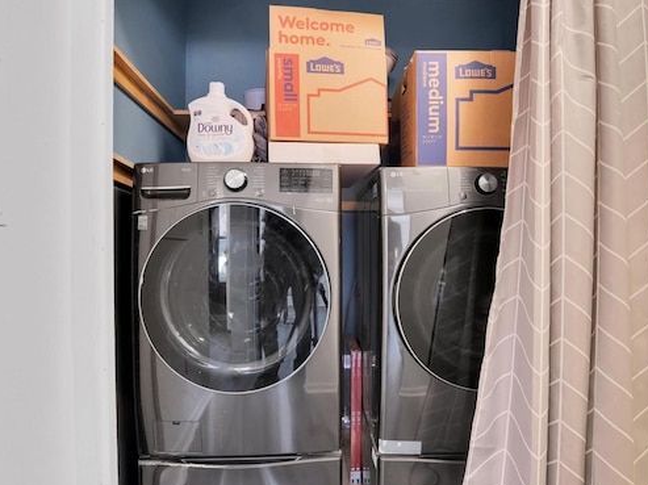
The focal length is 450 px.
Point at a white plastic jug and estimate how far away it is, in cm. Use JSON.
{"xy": [218, 128], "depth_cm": 153.5}
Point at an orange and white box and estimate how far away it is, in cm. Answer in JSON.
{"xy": [326, 76], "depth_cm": 154.9}
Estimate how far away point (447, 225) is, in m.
1.413
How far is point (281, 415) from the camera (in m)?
1.403
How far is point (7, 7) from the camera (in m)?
1.001
